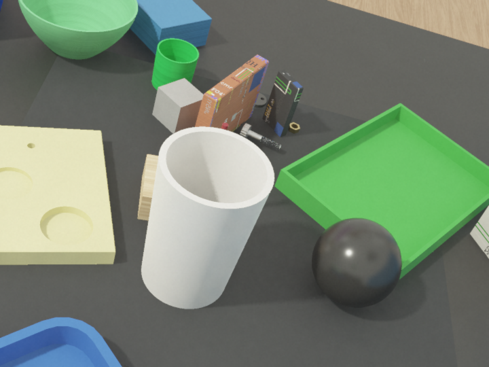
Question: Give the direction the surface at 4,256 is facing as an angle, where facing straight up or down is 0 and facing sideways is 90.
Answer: Approx. 90°

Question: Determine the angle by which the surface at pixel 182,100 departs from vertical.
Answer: Approx. 90°

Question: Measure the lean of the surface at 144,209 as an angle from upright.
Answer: Approx. 0°

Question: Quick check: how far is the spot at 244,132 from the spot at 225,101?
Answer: Approx. 5.7 centimetres

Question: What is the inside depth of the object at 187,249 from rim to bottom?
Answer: Approx. 10.3 centimetres

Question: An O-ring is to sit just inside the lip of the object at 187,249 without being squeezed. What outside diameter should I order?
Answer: Approx. 6.7 centimetres

